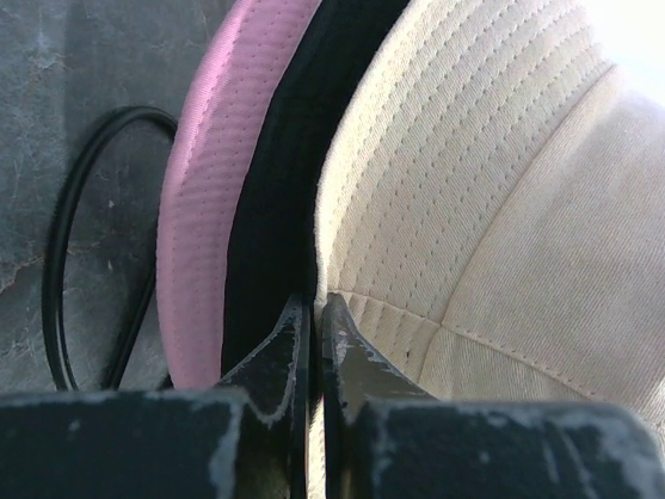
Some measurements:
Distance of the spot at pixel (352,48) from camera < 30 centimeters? yes
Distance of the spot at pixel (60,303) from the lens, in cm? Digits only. 14.6
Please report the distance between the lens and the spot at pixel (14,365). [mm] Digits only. 132
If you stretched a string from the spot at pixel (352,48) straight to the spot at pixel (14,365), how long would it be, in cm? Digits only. 13.7
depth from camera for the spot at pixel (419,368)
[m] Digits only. 0.194
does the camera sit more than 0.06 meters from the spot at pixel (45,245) yes
